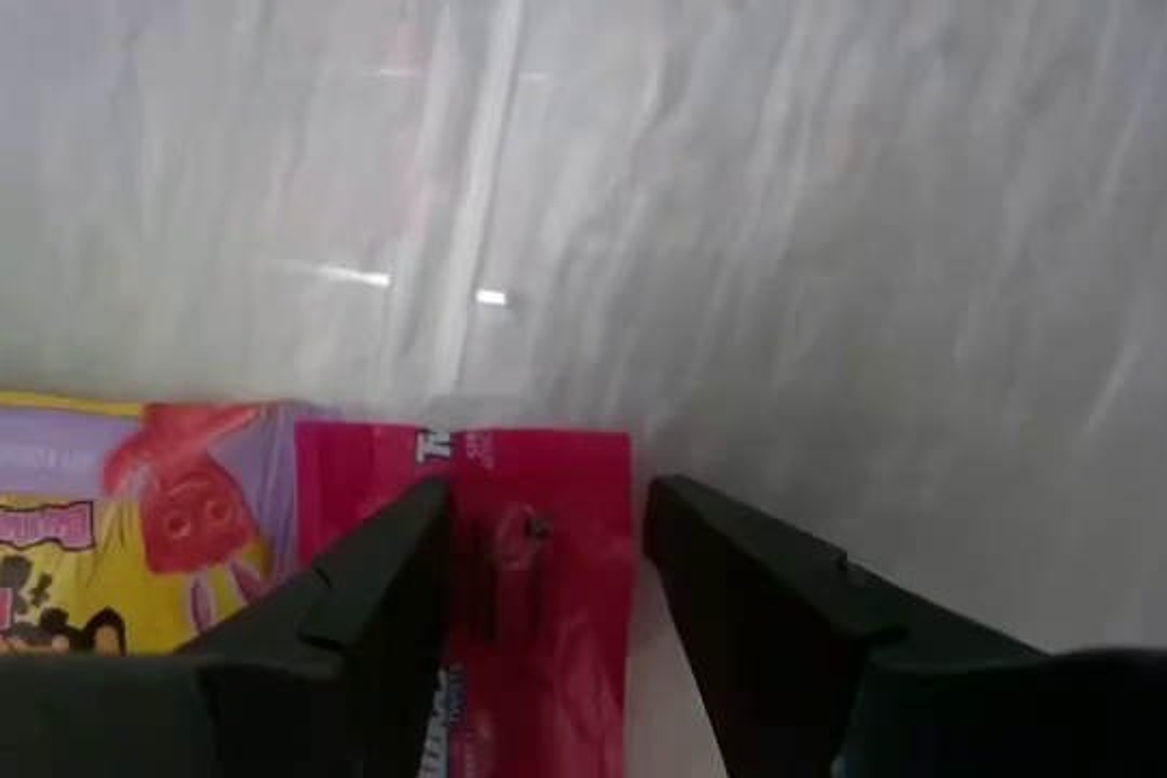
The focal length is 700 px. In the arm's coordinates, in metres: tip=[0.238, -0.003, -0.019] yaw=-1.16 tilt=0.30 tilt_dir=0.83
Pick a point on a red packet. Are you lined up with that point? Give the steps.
Red packet: pixel (539, 584)
Where the gripper would land: (554, 518)
Offset right in the picture ~ -0.001 m
Offset up in the picture ~ -0.006 m
Picture right, in the arm's axes = (cos(yaw), sin(yaw)) = (cos(-1.16), sin(-1.16)) = (0.399, -0.917)
Picture up, in the arm's axes = (-sin(yaw), cos(yaw)) = (0.917, 0.399)
Move = offset right * picture right + offset up * picture up = -0.001 * (0.399, -0.917) + (-0.006) * (0.917, 0.399) = (-0.006, -0.001) m
Target = tip + move = (0.238, -0.003) + (-0.006, -0.001) = (0.232, -0.004) m
Length of the move = sqrt((-0.006)**2 + (-0.001)**2) = 0.006 m
Lined up (within 0.02 m)? 0.006 < 0.02, so yes
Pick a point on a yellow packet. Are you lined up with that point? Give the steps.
Yellow packet: pixel (31, 552)
Where the gripper would land: (554, 518)
Offset right in the picture ~ -0.069 m
Offset up in the picture ~ -0.001 m
Picture right, in the arm's axes = (cos(yaw), sin(yaw)) = (cos(-1.16), sin(-1.16)) = (0.399, -0.917)
Picture up, in the arm's axes = (-sin(yaw), cos(yaw)) = (0.917, 0.399)
Move = offset right * picture right + offset up * picture up = -0.069 * (0.399, -0.917) + (-0.001) * (0.917, 0.399) = (-0.028, 0.063) m
Target = tip + move = (0.238, -0.003) + (-0.028, 0.063) = (0.210, 0.060) m
Length of the move = sqrt((-0.028)**2 + 0.063**2) = 0.069 m
Lined up (within 0.02 m)? 0.069 >= 0.02, so no
